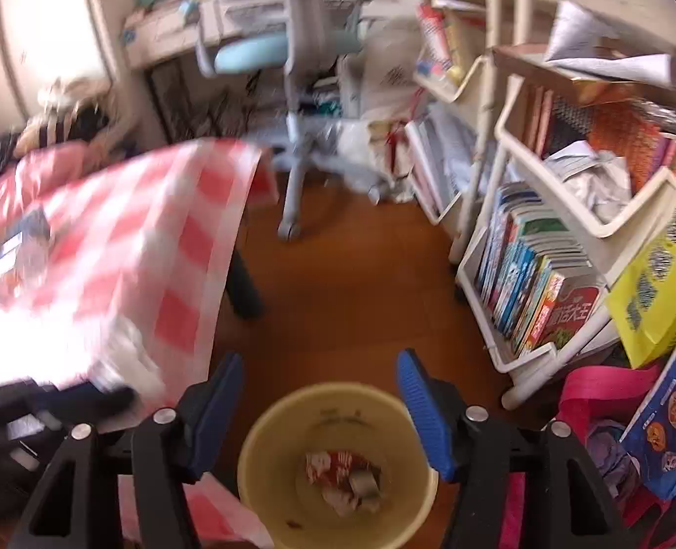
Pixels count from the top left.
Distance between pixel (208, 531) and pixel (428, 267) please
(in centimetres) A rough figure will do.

73 centimetres

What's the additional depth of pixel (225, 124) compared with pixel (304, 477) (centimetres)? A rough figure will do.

87 centimetres

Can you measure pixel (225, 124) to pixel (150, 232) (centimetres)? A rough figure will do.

127 centimetres

